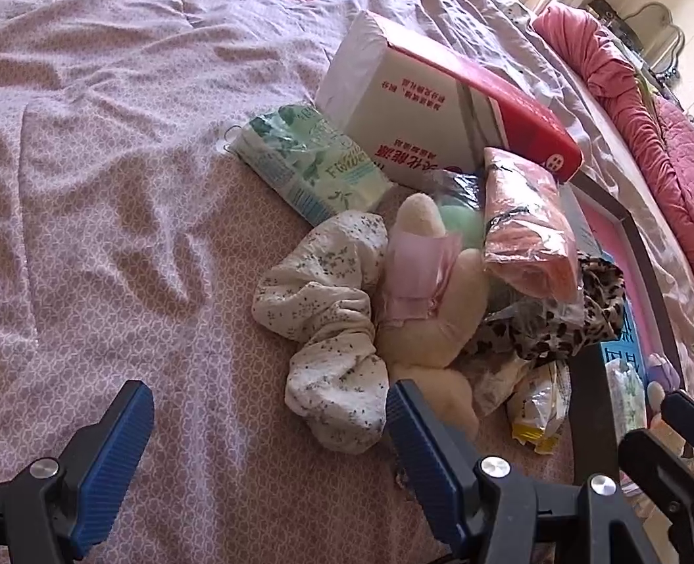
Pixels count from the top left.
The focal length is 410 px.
camera to point [55, 91] distance pls
Report lengths in centimetres. No need to be exact. Tell me briefly.

From where the picture was taken, point [55, 91] is about 16 cm away.

What depth does the camera see point [485, 84] at (centimetres)? No need to be exact. Tell me briefly.

The depth of point [485, 84] is 21 cm.

Work out whether point [331, 34] or point [518, 440] is the more distant one. Tell me briefly.

As for point [331, 34] and point [518, 440], the farther away is point [331, 34].

Is point [518, 176] nearer the camera than point [401, 86], or is it the reverse? Tell me briefly.

Of point [401, 86] and point [518, 176], the one nearer the lens is point [518, 176].

Estimate depth: point [56, 30]. Report lengths in centimetres. No need to be exact. Tell me briefly.

In camera coordinates, point [56, 30] has a depth of 17 cm.

